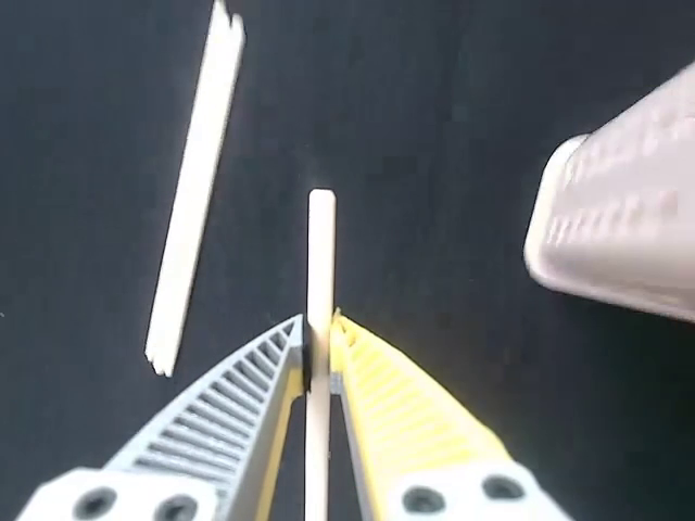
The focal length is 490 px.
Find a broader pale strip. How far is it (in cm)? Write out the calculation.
Pixel: (215, 80)
Edge pixels: (178, 185), (211, 191)
Size in the image = √((211 − 178)² + (191 − 185)²) = 34 px
Physical size ≈ 1.9 cm
Depth = focal length × physical size ÷ size in the image = 490 × 1.9 ÷ 34 = 27.4 cm
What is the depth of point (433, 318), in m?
0.259
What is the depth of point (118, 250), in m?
0.283
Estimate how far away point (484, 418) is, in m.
0.256
